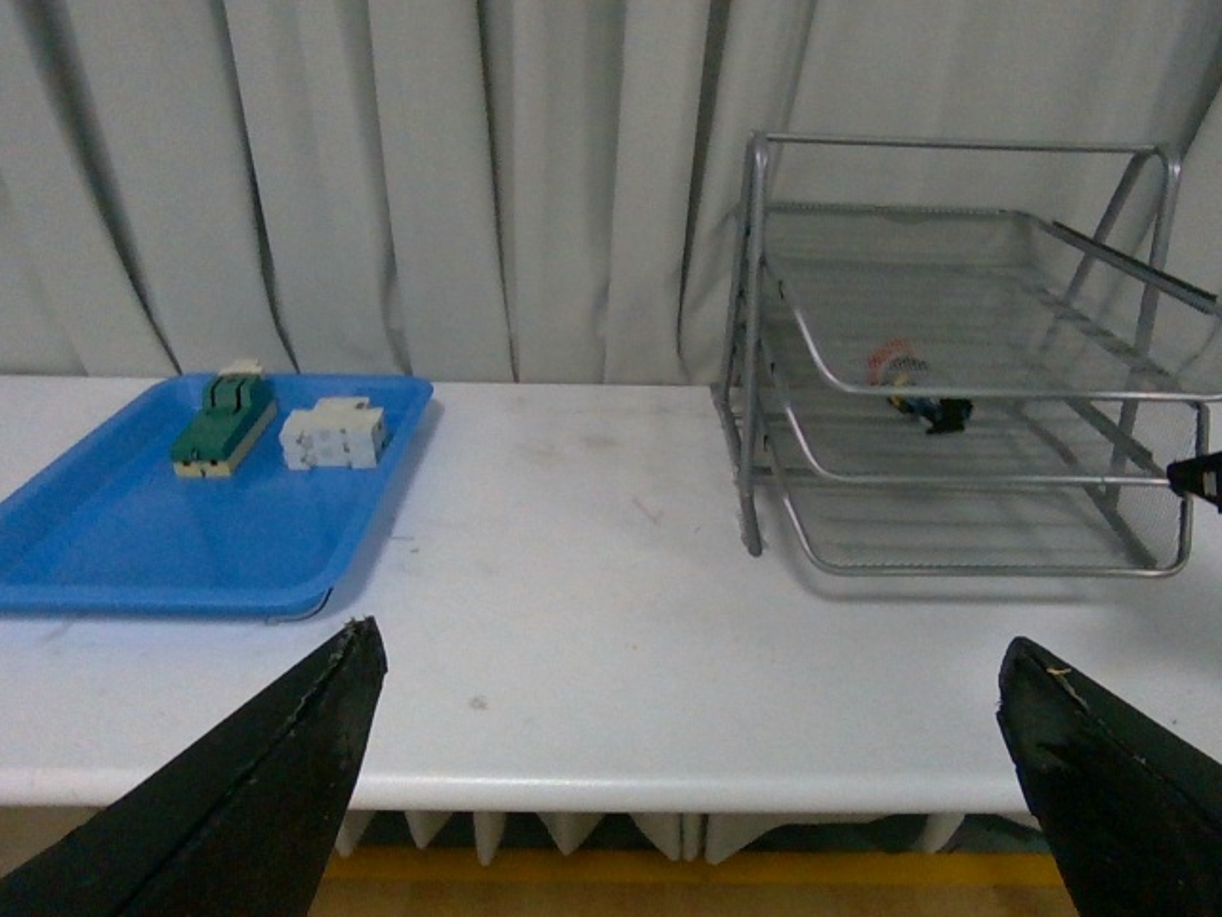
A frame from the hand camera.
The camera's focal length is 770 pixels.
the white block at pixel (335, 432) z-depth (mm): 598
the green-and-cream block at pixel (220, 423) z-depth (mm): 629
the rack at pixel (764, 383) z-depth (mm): 550
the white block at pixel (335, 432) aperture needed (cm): 8.0
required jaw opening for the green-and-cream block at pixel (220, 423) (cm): 5.3
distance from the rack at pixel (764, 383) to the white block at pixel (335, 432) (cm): 33.2
